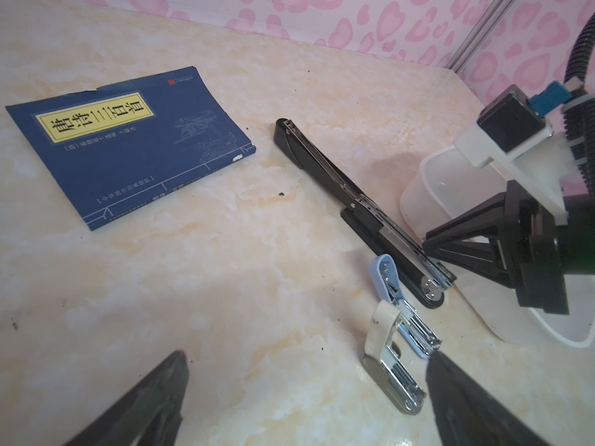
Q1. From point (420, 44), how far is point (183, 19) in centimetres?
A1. About 57.4 centimetres

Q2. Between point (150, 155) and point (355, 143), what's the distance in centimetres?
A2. About 28.3 centimetres

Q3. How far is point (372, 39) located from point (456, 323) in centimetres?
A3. About 61.0 centimetres

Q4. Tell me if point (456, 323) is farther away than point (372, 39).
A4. Nope

